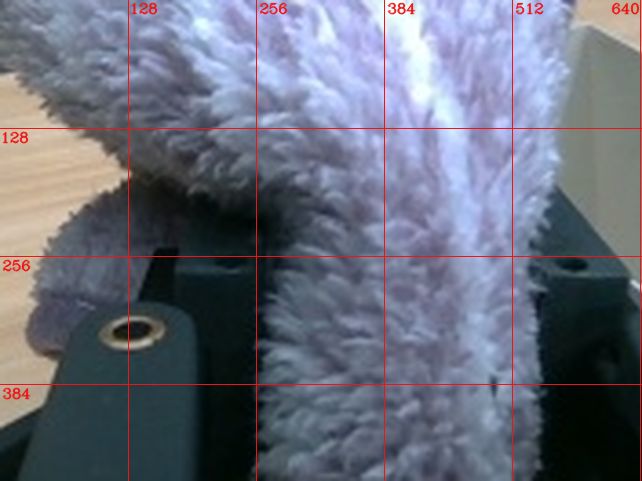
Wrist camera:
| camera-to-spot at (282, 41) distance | 7.7 cm |
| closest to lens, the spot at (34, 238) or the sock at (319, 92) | the sock at (319, 92) |
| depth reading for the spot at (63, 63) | 8.2 cm |
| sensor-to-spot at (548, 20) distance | 8.6 cm |
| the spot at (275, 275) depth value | 8.3 cm |
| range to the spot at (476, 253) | 7.7 cm |
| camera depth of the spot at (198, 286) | 7.8 cm |
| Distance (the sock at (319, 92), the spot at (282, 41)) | 0.6 cm |
